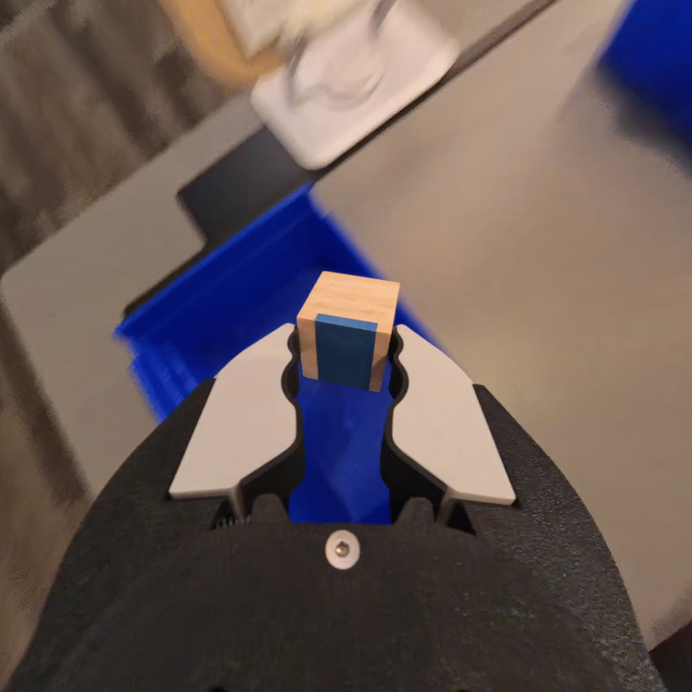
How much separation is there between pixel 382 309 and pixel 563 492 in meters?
0.083

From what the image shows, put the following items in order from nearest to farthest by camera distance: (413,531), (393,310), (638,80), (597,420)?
(413,531)
(393,310)
(597,420)
(638,80)

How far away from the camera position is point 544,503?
2.39 inches

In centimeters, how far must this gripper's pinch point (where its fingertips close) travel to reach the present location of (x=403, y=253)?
23.2

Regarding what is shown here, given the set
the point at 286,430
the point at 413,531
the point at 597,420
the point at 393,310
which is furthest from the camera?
the point at 597,420

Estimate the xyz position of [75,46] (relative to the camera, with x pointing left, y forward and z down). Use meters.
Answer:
(1.376, 1.479, -1.527)

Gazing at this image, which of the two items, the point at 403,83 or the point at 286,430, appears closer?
the point at 286,430

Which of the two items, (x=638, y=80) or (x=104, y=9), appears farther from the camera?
(x=104, y=9)

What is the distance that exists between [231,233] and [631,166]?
1.541 ft

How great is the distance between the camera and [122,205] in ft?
1.304

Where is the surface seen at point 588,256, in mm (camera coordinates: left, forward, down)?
(-263, 315, -97)

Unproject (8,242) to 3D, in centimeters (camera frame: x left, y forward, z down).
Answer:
(156.9, 134.8, -48.3)

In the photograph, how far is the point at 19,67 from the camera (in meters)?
1.516

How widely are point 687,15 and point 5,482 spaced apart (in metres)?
2.057

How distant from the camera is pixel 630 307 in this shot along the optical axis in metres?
0.303

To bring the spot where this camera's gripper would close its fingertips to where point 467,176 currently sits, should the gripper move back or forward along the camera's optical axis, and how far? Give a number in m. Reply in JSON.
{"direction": "forward", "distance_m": 0.201}

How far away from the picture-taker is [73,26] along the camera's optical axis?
1.503m

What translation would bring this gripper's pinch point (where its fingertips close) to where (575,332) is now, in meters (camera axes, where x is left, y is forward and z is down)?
(-0.243, 0.162, -0.007)

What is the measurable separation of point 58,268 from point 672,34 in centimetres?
74.4

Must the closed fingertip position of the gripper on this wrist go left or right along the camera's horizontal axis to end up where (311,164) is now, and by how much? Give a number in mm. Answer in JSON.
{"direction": "left", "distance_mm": 43}

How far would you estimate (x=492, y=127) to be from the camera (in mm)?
349

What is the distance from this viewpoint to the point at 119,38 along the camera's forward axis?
1444mm

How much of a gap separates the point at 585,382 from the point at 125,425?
51.5cm

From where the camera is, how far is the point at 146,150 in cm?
131.8

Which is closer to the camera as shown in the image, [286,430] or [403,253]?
[286,430]

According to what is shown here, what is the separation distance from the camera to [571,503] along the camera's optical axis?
61 mm

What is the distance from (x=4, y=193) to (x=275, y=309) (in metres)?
2.001
